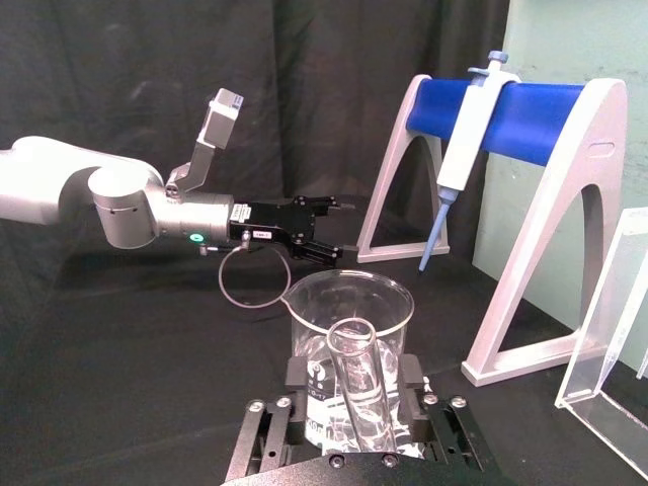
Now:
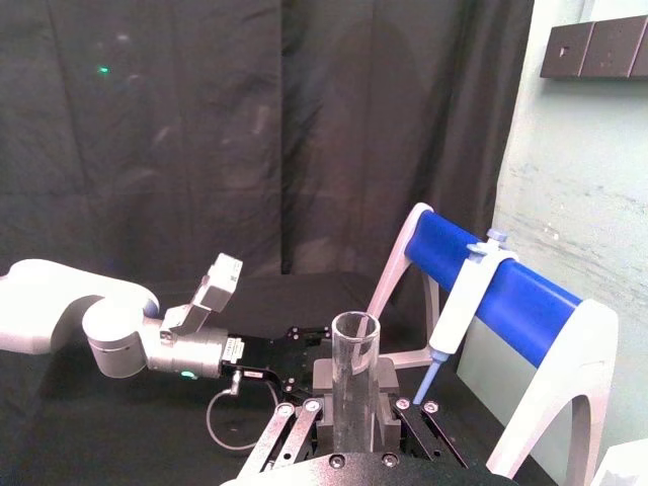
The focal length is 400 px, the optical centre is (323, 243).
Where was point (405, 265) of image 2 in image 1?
[407, 141]
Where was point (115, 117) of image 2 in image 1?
[105, 33]
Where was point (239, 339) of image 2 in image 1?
[246, 205]
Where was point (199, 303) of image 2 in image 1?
[203, 139]
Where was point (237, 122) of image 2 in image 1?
[228, 33]
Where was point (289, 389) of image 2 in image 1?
[298, 242]
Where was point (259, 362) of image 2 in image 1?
[267, 221]
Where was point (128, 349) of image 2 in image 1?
[135, 211]
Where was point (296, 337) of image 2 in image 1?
[302, 203]
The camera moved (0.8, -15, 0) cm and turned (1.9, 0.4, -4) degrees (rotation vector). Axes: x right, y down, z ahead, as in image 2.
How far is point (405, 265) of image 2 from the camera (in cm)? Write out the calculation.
In image 1: (407, 141)
Lens distortion: small
Corrected for the turn = (407, 141) rotated by (-1.9, -0.4, 4) degrees = (410, 161)
Disparity in y = 161 - 265 = -104 px
Pixels from centre = 161 - 243 = -82 px
Depth = (focal length * move down - pixels from centre * move ahead) / disparity = (400 * (-15) - (-82) * 0) / (-104) = (-6000 - 0) / (-104) = -6000 / (-104) = 57.7 cm
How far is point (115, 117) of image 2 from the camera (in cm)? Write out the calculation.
In image 1: (105, 33)
Lens distortion: small
Corrected for the turn = (105, 33) rotated by (-1.9, -0.4, 4) degrees = (120, 34)
Disparity in y = 34 - 117 = -83 px
Pixels from centre = 34 - 243 = -209 px
Depth = (focal length * move down - pixels from centre * move ahead) / disparity = (400 * (-15) - (-209) * 0) / (-83) = (-6000 - 0) / (-83) = -6000 / (-83) = 72.3 cm
